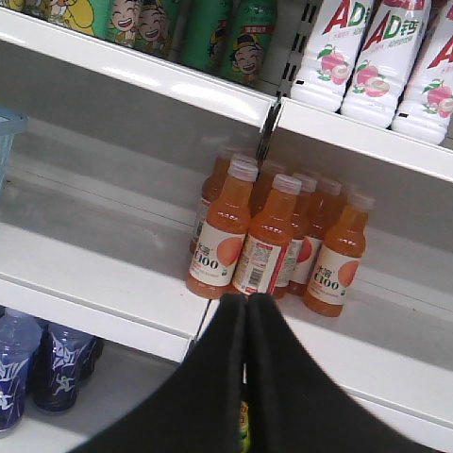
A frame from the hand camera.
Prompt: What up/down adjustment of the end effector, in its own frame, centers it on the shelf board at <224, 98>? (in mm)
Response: 8 mm up

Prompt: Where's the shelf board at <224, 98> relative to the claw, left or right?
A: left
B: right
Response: A

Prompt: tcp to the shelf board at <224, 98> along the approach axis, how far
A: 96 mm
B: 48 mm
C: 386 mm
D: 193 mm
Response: C

